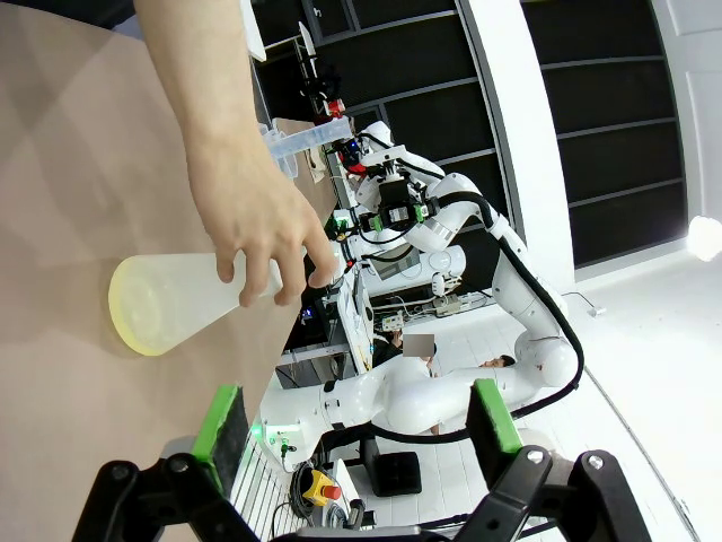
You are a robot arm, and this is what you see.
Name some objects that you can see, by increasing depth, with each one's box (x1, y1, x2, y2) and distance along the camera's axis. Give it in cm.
1. clear plastic container: [268, 117, 352, 158]; 64.0 cm
2. black chair: [344, 437, 422, 497]; 288.8 cm

